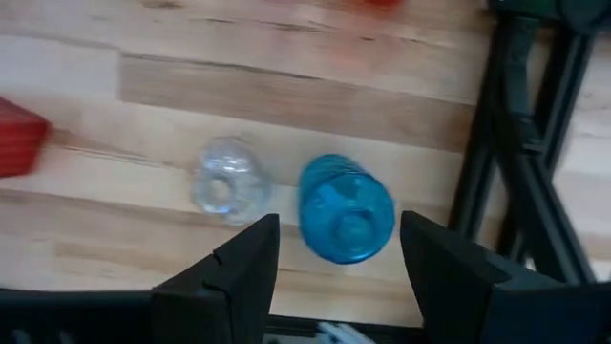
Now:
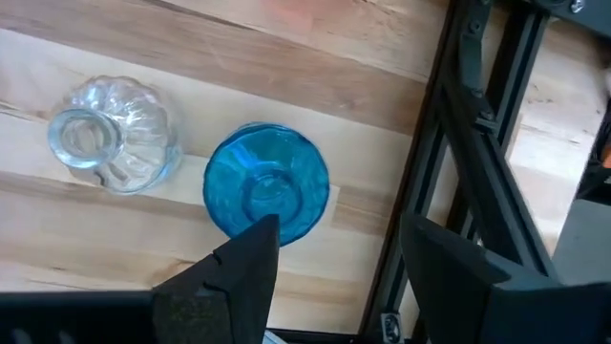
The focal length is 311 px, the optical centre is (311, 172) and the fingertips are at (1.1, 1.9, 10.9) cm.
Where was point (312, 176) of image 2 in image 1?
[381, 207]
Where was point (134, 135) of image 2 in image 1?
[244, 182]
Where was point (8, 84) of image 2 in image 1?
[144, 143]
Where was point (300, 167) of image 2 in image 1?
[371, 203]
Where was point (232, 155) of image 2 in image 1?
[322, 197]
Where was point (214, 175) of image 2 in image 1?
[308, 211]
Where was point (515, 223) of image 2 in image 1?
[557, 236]
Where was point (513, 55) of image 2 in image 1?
[560, 74]
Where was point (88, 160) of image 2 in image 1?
[220, 207]
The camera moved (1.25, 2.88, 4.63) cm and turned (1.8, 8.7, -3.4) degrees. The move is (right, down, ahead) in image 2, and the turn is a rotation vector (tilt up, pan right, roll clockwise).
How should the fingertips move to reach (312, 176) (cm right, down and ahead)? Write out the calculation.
Same point in image 1: (381, 207)
Lens distortion: small
Corrected for the turn = (381, 207) rotated by (-1.8, -8.7, 3.4) degrees = (330, 219)
Parallax in y = 219 - 176 = 43 px
Pixels from centre = 219 - 172 = 47 px
Depth = (focal length * move down - pixels from centre * move ahead) / parallax = (311 * 2.88 - 47 * 4.63) / 43 = (895.68 - 217.61) / 43 = 678.07 / 43 = 15.8 cm
Right of the camera = (x - centre x) * depth / focal length = (312 - 311) * 15.8 / 311 = 0.1 cm
Down from the camera = (y - centre y) * depth / focal length = (176 - 172) * 15.8 / 311 = 0.2 cm
From the fingertips = (right, down, depth) - fingertips = (0.1, 0.2, 15.8) - (1.1, 1.9, 10.9) = (-1.0, -1.7, 4.9) cm
Would the fingertips close on that exact spot? no
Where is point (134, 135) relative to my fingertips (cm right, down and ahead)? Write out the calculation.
Same point in image 1: (244, 182)
Lens distortion: small
Corrected for the turn = (244, 182) rotated by (-1.8, -8.7, 3.4) degrees = (192, 187)
Parallax in x = 192 - 134 = 58 px
Pixels from centre = 192 - 311 = -119 px
Depth = (focal length * move right - pixels from centre * move ahead) / parallax = (311 * 1.25 - (-119) * 4.63) / 58 = (388.75 - (-550.97)) / 58 = 939.72 / 58 = 16.2 cm
Right of the camera: about -9.4 cm
Down from the camera: about -2.0 cm
From the fingertips = (right, down, depth) - fingertips = (-9.4, -2.0, 16.2) - (1.1, 1.9, 10.9) = (-10.5, -3.9, 5.3) cm
Would the fingertips close on that exact spot? no
